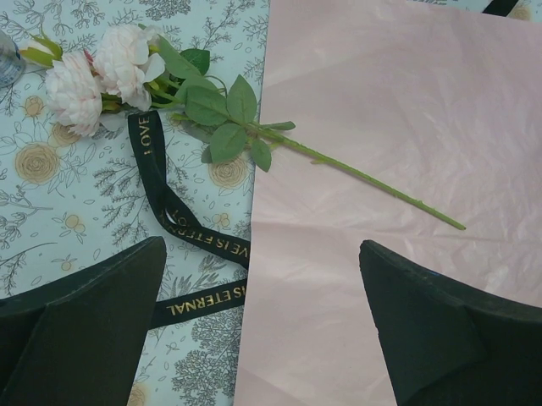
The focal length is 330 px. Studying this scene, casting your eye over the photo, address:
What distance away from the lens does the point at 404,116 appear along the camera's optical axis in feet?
1.21

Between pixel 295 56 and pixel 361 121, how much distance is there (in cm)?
10.0

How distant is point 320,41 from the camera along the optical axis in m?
0.36

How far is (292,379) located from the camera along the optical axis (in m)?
0.32

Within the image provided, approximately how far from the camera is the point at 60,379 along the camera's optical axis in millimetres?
75

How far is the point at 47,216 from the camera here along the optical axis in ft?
1.03

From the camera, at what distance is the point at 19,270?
0.31 m

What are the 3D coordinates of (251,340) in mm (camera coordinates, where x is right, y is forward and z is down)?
(-12, 314, 127)

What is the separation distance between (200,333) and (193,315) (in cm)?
1.9

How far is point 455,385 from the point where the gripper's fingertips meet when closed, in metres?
0.09

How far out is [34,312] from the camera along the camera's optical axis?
0.217 feet

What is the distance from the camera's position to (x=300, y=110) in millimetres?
353

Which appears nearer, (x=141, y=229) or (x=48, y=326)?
(x=48, y=326)

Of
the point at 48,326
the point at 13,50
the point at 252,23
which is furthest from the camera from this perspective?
the point at 252,23

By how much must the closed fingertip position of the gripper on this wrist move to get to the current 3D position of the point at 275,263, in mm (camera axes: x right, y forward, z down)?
(13, 180, 39)

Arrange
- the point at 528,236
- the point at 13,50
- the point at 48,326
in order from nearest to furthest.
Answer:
1. the point at 48,326
2. the point at 13,50
3. the point at 528,236

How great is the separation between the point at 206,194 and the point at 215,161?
36 mm

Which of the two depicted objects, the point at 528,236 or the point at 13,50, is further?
the point at 528,236

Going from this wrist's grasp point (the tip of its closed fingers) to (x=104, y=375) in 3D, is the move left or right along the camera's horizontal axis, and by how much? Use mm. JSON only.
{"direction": "left", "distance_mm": 44}

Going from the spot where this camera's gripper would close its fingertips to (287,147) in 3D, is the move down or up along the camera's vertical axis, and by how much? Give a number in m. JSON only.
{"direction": "up", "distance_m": 0.079}

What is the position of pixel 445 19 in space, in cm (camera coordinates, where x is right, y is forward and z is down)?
(21.4, 38.6, -22.1)

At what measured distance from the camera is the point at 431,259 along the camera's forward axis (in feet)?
1.18

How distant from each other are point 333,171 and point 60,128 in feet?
0.91

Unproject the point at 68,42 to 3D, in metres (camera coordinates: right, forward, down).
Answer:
(-0.196, 0.328, -0.163)

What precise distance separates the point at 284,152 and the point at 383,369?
24.5 centimetres

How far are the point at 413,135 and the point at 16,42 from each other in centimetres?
42.0

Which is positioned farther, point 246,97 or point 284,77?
point 284,77
